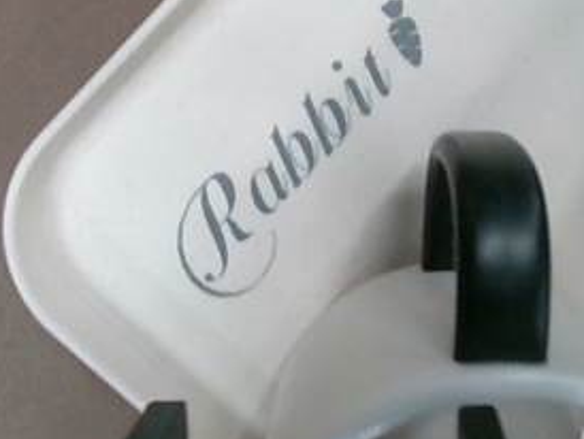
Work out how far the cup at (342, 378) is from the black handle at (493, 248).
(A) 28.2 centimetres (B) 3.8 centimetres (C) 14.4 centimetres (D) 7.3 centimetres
B
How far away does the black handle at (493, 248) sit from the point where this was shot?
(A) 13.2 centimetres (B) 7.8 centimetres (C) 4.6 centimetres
A
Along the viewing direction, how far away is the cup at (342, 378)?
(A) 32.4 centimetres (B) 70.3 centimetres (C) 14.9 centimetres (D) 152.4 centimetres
C
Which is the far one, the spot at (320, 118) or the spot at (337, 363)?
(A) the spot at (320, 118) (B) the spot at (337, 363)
A
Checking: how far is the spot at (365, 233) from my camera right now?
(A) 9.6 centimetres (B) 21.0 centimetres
B
